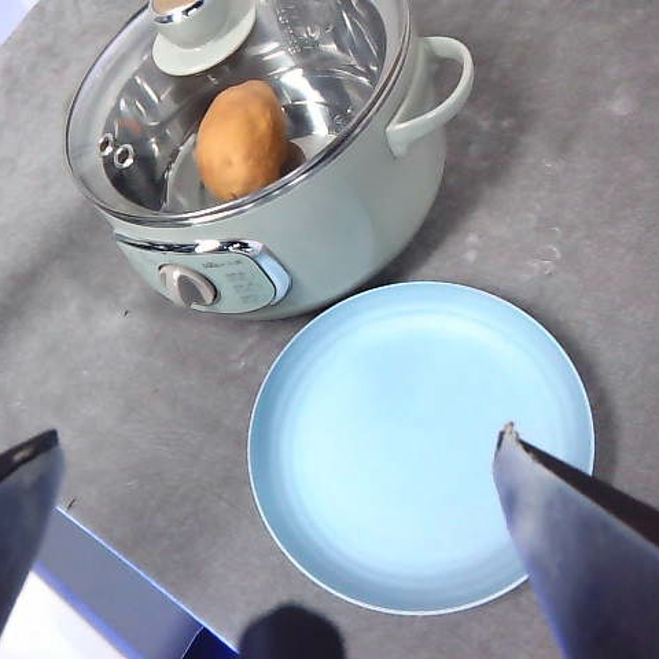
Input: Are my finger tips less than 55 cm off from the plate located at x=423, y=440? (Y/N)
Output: Y
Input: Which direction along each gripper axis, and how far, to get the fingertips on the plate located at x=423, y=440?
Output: right 8.7 cm / down 12.8 cm / forward 21.1 cm
